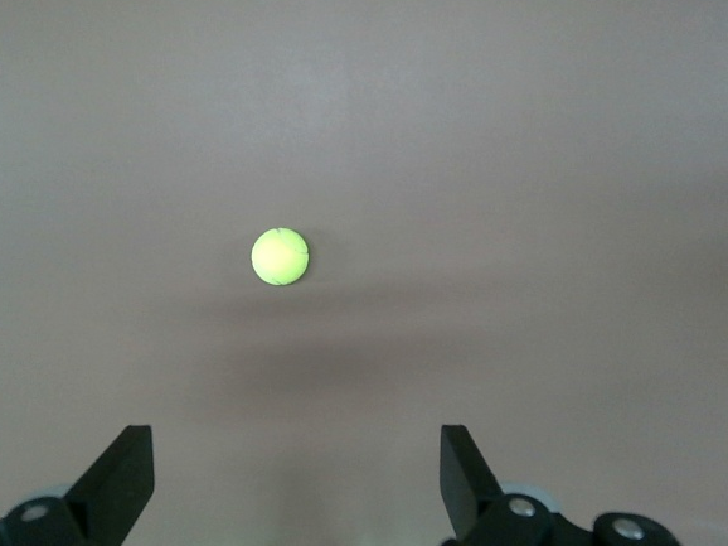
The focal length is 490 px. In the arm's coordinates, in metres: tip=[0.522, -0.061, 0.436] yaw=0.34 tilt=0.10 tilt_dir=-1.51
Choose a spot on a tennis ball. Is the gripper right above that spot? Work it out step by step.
Tennis ball: pixel (278, 250)
Where the gripper would land: (330, 234)
Offset right in the picture ≈ -0.058 m
Offset up in the picture ≈ -0.010 m
Picture right, in the arm's axes = (cos(yaw), sin(yaw)) = (cos(0.34), sin(0.34)) = (0.943, 0.333)
Picture up, in the arm's axes = (-sin(yaw), cos(yaw)) = (-0.333, 0.943)
Move = offset right × picture right + offset up × picture up = -0.058 × (0.943, 0.333) + (-0.010) × (-0.333, 0.943) = (-0.051, -0.029) m
Goal = tip + move = (0.522, -0.061) + (-0.051, -0.029) = (0.471, -0.090) m
Length of the move = √((-0.051)² + (-0.029)²) = 0.059 m
Lined up (within 0.02 m)? 0.059 ≥ 0.02, so no
